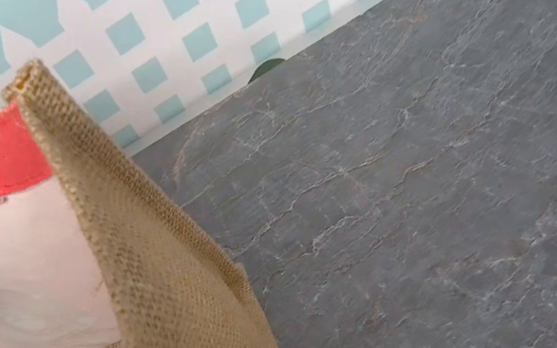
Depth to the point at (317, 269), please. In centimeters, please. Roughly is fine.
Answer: roughly 35 cm
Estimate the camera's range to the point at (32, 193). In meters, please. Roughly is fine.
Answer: roughly 0.15 m
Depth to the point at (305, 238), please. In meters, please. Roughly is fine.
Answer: roughly 0.37 m
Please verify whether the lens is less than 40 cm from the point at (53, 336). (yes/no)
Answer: yes
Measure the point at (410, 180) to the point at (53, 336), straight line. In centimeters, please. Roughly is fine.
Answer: roughly 28 cm
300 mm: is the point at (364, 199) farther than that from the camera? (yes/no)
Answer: yes
